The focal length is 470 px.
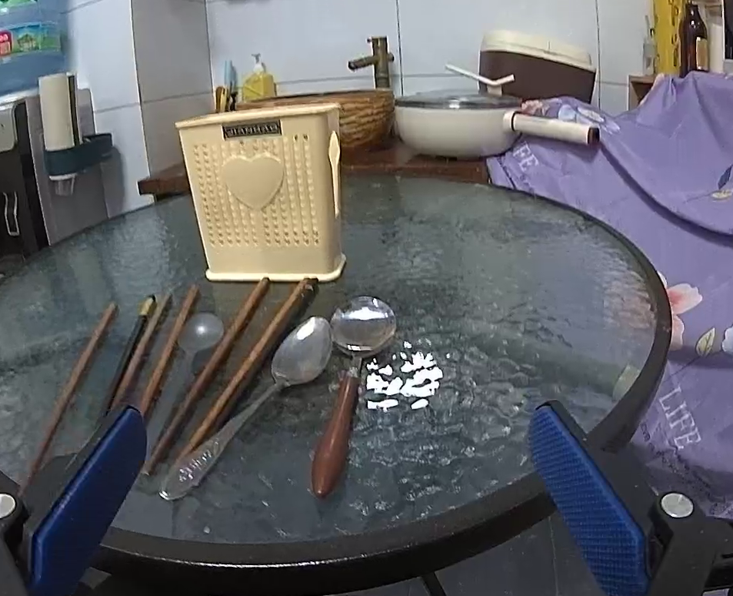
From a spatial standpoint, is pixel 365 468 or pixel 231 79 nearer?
pixel 365 468

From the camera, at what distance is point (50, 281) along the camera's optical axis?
471 millimetres

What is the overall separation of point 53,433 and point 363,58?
115.8cm

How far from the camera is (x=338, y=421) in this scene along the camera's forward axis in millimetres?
246

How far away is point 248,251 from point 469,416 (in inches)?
10.45

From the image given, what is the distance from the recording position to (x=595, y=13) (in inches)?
42.15

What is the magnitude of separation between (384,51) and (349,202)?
69.5 centimetres

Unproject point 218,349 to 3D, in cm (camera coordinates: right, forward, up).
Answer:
(-10.5, 32.6, -3.7)

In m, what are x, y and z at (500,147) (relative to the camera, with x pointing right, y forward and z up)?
(0.277, 0.908, 0.303)

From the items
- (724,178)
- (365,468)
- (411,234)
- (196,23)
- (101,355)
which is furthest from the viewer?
(196,23)

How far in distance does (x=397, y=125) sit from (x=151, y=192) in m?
0.59

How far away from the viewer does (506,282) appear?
418mm

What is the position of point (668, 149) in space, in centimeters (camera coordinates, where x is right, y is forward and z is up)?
(60.5, 76.9, 28.0)

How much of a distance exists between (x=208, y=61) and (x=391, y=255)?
3.793 feet

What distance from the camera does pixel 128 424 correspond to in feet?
0.33

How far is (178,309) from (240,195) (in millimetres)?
116

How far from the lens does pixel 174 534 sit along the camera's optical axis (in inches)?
7.43

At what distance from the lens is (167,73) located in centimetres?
107.2

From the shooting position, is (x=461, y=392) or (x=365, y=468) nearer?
(x=365, y=468)

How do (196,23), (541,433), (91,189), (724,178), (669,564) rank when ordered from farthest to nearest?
(196,23)
(91,189)
(724,178)
(541,433)
(669,564)

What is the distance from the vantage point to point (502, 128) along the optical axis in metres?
0.88

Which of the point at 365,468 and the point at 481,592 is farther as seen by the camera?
the point at 481,592

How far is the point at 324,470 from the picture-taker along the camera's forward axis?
0.21m
